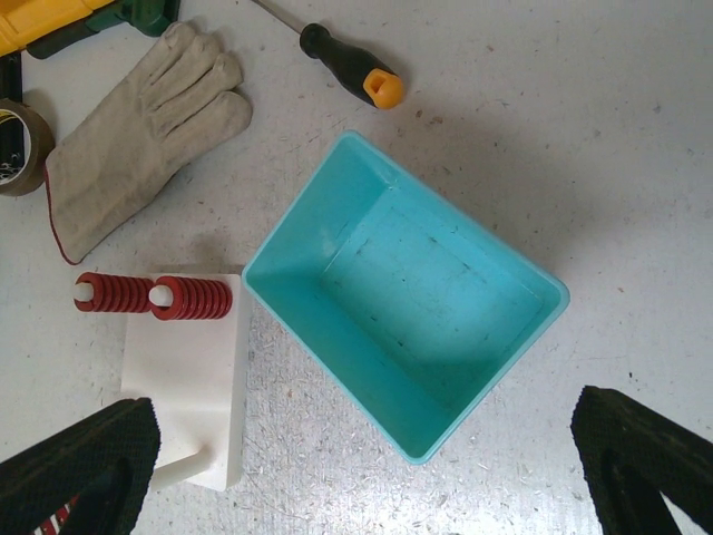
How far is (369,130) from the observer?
12.18 inches

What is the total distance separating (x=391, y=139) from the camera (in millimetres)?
302

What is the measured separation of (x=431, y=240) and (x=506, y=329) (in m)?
0.072

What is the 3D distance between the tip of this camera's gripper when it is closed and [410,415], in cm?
15.4

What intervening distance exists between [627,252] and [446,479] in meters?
0.169

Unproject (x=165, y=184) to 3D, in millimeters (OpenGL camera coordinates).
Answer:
(-160, 69, -368)

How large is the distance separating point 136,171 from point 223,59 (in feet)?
0.393

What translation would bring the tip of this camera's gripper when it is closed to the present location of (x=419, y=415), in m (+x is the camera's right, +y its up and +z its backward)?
(0.037, -0.052, -0.150)

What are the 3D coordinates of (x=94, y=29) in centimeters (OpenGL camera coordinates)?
(-26.8, 24.4, -44.3)

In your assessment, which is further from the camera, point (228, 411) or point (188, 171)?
point (188, 171)

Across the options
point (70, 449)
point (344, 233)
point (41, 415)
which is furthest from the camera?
point (41, 415)

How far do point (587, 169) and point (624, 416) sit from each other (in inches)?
8.30

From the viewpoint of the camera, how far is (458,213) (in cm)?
21.7

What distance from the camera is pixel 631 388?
0.749 ft

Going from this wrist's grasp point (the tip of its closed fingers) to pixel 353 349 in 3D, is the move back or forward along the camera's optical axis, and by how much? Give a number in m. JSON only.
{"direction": "forward", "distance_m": 0.167}

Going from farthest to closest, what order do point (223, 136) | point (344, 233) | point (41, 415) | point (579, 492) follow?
point (41, 415), point (223, 136), point (344, 233), point (579, 492)

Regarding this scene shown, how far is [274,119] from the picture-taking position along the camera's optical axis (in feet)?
1.134

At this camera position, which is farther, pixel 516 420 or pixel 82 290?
pixel 82 290

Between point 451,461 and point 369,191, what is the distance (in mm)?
176

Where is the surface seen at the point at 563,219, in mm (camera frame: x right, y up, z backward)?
(123, 27, -251)

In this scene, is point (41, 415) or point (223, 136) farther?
point (41, 415)

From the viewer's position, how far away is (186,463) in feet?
0.991

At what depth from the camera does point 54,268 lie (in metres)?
0.439

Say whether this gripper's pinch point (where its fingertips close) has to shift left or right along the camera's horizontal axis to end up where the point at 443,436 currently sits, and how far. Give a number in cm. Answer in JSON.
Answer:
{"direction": "right", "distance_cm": 4.1}

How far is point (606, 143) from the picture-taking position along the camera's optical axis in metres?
0.246

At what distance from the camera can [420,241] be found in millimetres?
283

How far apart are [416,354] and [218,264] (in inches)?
7.01
